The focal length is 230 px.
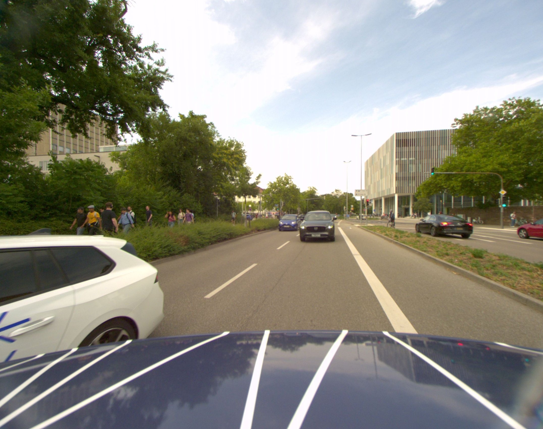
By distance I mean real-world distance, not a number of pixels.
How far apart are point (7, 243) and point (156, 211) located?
813cm

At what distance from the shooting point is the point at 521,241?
1359 centimetres

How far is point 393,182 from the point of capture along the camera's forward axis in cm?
7785

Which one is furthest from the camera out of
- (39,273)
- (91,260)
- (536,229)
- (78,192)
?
(536,229)

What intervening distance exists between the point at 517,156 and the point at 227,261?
35.2 meters

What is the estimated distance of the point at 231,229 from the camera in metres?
12.7

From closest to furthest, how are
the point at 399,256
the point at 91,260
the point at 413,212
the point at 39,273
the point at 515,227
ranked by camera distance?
the point at 39,273, the point at 91,260, the point at 399,256, the point at 515,227, the point at 413,212

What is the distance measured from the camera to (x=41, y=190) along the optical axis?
1003 centimetres

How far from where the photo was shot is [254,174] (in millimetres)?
17123

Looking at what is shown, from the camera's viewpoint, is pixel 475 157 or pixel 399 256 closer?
pixel 399 256

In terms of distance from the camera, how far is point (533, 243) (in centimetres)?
1292

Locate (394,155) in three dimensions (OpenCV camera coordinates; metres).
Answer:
(40.43, -19.32, 76.07)

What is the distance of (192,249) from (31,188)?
8.41 m

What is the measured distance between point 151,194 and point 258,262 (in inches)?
464

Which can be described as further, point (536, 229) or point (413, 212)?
point (413, 212)

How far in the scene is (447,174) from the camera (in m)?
30.8

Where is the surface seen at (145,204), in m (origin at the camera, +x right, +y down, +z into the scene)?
(-8.43, -0.66, 15.27)

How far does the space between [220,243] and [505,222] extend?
34.8 m

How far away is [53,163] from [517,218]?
136 feet

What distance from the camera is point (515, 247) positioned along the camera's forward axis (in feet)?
36.4

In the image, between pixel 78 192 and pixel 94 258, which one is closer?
pixel 94 258

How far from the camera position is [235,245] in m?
12.1

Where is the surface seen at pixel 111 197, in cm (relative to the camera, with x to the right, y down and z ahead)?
(-894, -94, 1275)
